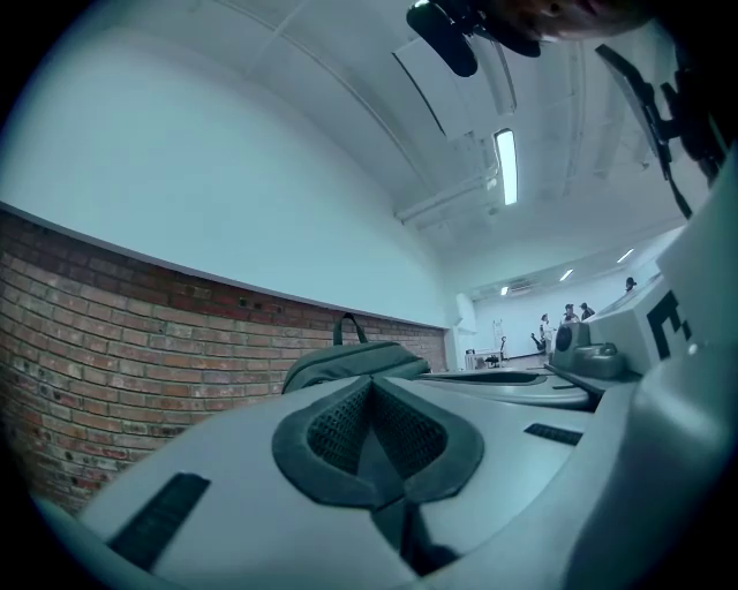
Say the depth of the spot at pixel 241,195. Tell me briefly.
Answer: Its depth is about 2.2 ft.
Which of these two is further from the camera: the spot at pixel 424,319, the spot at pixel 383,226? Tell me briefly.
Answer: The spot at pixel 424,319 is deeper.
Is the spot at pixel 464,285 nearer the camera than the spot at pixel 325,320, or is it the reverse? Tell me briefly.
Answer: That's the spot at pixel 325,320.
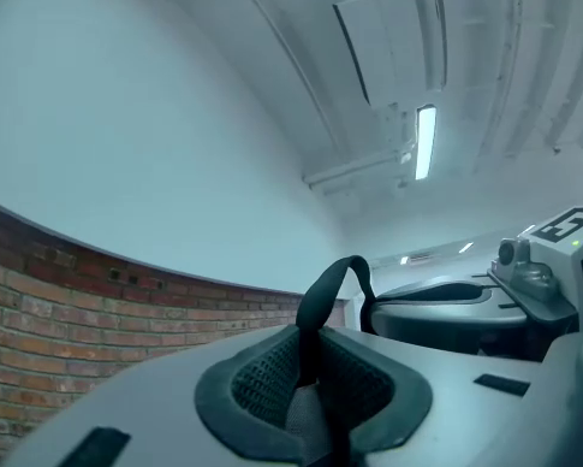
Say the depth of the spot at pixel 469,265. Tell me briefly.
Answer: Its depth is about 13.3 ft.
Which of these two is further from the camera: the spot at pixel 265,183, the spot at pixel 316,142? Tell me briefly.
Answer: The spot at pixel 316,142 is deeper.
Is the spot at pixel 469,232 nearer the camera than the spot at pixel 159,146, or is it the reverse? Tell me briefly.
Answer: That's the spot at pixel 159,146.
